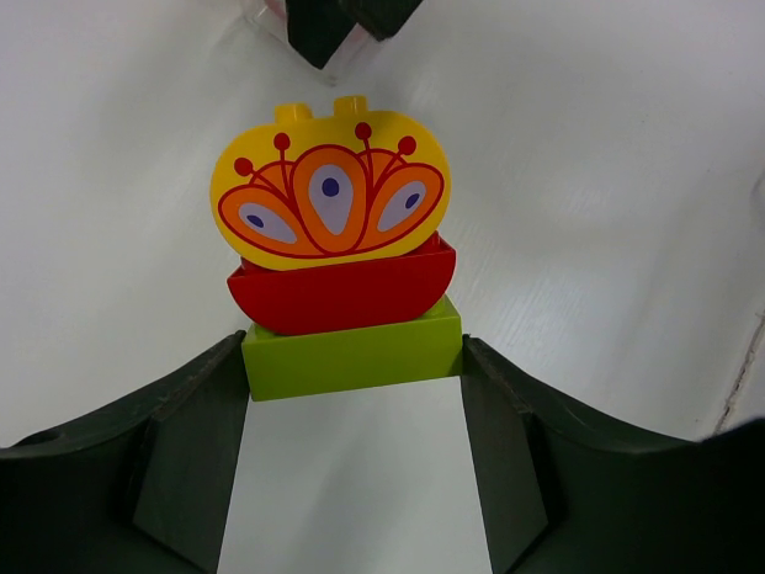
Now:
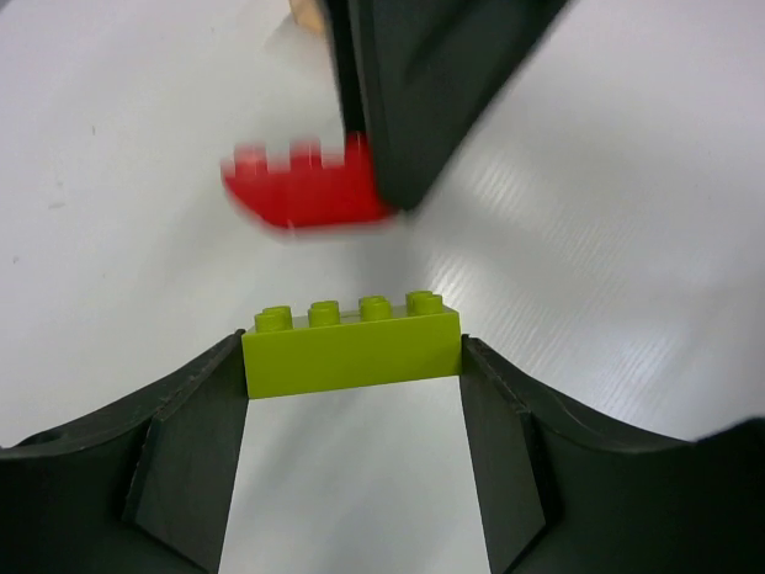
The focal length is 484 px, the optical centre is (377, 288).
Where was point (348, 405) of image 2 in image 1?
hidden
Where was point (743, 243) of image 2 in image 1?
[678, 168]
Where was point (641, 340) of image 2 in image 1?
[586, 280]
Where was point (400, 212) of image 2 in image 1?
moved
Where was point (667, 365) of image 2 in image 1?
[612, 303]
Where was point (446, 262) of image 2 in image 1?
hidden
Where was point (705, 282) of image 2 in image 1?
[644, 213]
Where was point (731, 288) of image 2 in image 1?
[668, 217]
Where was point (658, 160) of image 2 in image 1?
[593, 82]
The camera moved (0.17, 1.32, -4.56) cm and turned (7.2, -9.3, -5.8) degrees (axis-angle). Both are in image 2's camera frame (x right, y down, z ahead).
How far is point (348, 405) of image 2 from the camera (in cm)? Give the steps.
Same point in image 1: hidden, so can't triangulate
Depth: about 32.8 cm
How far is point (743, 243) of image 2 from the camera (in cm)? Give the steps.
Same point in image 1: (678, 168)
Lens distortion: small
Corrected for the turn = (678, 168) rotated by (-7.2, 9.3, 5.8) degrees = (801, 258)
Disparity in x = 801 - 743 = 58 px
Pixels from centre = 801 - 377 = 424 px
Depth = (focal length * move right - pixels from centre * move ahead) / disparity = (484 * 0.17 - 424 * (-4.56)) / 58 = (82.28 - (-1933.44)) / 58 = 2015.72 / 58 = 34.8 cm
